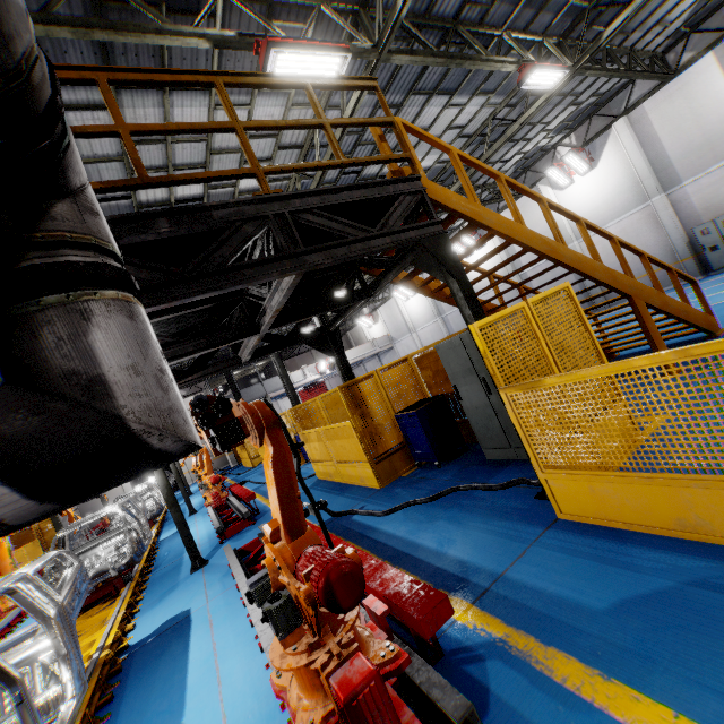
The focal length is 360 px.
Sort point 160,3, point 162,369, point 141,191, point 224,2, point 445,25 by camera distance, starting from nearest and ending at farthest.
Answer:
point 162,369 < point 160,3 < point 224,2 < point 445,25 < point 141,191

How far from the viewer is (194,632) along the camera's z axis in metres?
4.92

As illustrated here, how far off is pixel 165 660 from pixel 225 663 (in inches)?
49.6

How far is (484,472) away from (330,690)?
4.42 m

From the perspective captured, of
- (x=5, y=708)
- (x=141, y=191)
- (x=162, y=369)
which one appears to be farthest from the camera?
(x=141, y=191)

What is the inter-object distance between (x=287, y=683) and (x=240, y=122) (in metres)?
4.75

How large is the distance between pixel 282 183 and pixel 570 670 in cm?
1318

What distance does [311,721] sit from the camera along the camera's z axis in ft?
7.00

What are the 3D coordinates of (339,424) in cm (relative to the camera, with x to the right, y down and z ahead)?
(-48, 137, 793)

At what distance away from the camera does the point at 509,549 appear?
3693 mm

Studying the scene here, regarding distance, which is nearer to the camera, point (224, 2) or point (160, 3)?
point (160, 3)

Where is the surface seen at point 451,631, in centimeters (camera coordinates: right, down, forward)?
(74, 223, 299)

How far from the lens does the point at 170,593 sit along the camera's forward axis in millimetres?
6840

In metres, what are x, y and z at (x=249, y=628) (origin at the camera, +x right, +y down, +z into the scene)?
(-1.37, 3.25, 4.41)

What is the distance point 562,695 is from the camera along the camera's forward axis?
7.08 ft

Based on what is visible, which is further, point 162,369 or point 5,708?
point 5,708

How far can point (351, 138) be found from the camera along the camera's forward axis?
11.4 metres

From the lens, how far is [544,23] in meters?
10.2

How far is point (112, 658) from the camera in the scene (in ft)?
16.4

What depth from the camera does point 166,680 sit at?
4.11 meters

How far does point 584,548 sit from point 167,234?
4563 mm

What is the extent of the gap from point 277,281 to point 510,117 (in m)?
15.3

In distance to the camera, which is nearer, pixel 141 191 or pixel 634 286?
pixel 634 286
